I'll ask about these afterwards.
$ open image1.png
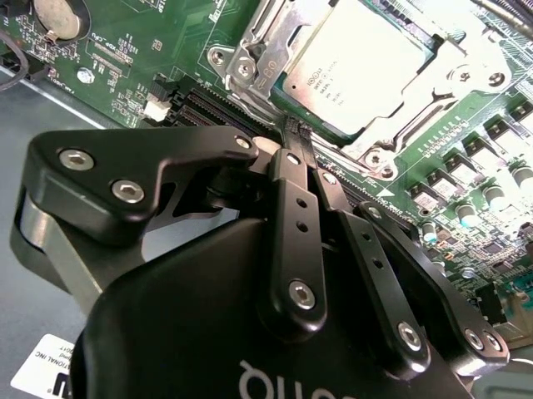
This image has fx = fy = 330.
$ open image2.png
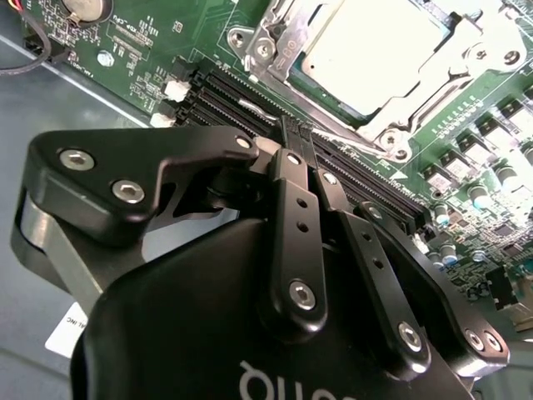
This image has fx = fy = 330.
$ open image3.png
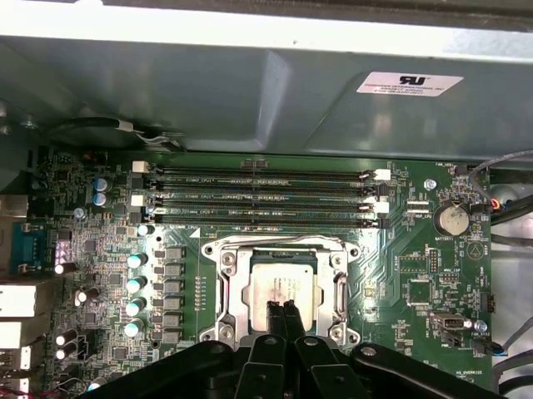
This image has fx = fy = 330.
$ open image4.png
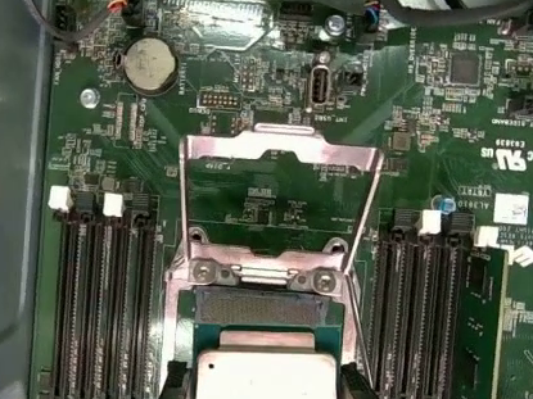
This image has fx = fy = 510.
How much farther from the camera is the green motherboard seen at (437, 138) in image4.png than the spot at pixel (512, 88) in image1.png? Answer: 8.0 centimetres
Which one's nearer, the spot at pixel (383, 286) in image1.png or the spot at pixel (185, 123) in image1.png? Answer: The spot at pixel (383, 286) in image1.png
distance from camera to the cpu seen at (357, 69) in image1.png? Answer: ~12.6 centimetres
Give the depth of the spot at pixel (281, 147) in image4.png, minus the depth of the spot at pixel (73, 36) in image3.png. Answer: 8.8 centimetres
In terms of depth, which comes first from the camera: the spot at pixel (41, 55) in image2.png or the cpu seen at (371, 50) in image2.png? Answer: The cpu seen at (371, 50) in image2.png
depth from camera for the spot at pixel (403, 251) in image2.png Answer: ~11.2 centimetres
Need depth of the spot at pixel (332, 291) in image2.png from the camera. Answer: ~8.6 centimetres
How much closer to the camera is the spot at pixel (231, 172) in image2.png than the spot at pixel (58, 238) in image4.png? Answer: 8.4 centimetres
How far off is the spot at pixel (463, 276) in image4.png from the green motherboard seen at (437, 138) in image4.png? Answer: ~5.5 centimetres
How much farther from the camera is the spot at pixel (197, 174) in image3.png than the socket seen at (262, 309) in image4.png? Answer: 5.5 centimetres
